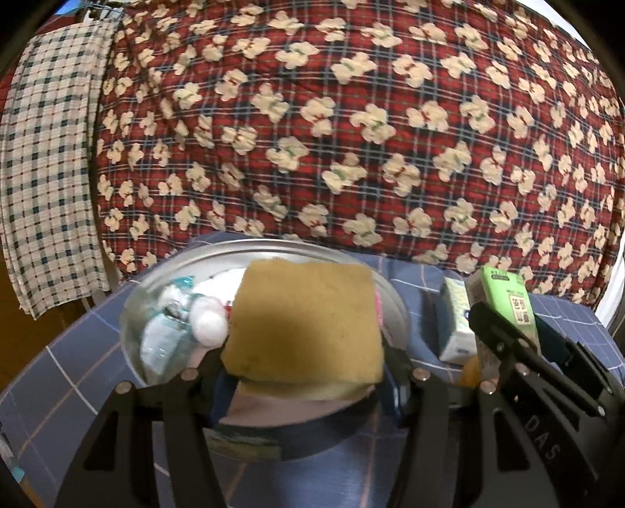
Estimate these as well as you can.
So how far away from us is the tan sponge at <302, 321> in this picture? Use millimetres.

94 millimetres

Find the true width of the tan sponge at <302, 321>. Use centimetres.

6.1 centimetres

